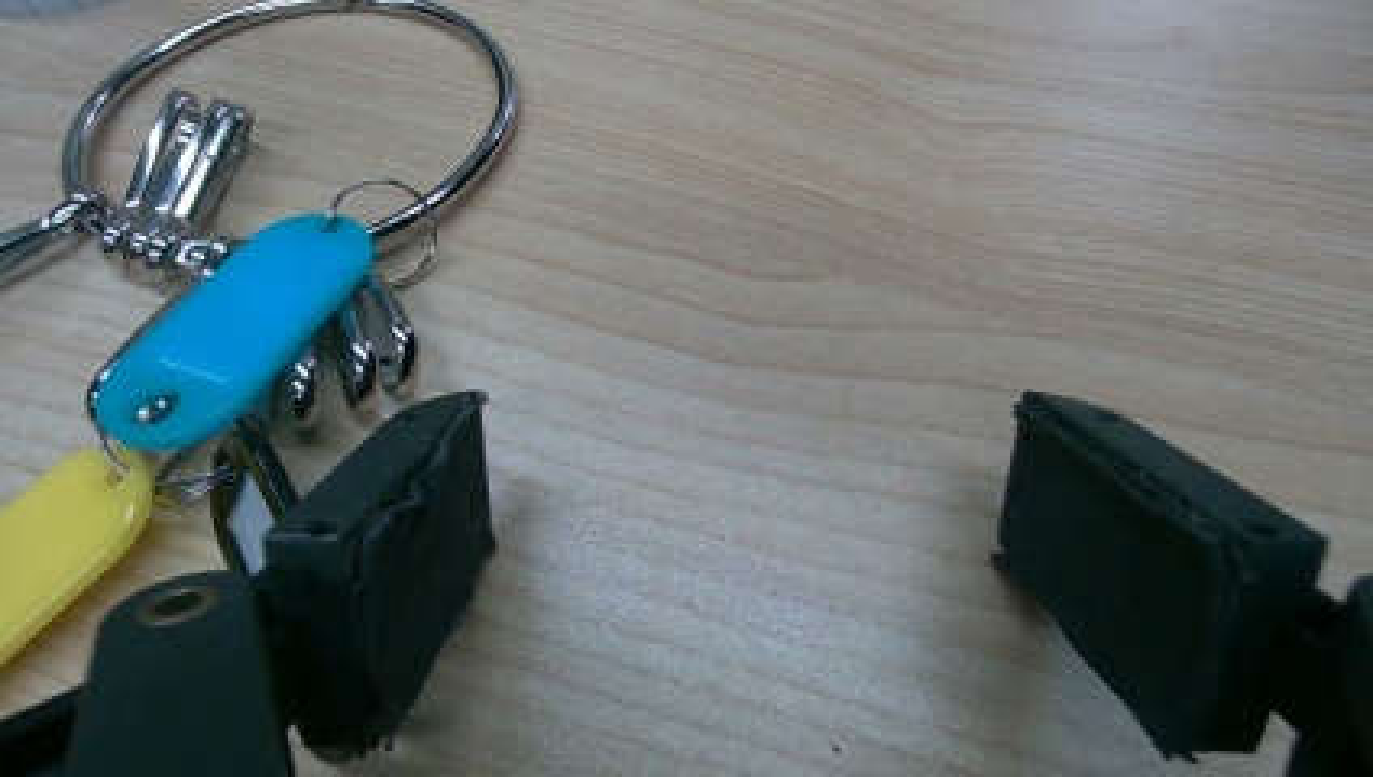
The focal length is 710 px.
Based on the photo, the length of the blue tag near (199, 364) is estimated at 5cm.
The camera is separated from the blue tag near (199, 364) by 9cm.
In camera coordinates, the yellow tag near (72, 522) has a depth of 10cm.
From the blue tag near (199, 364) to the yellow tag near (72, 522) it is 3cm.
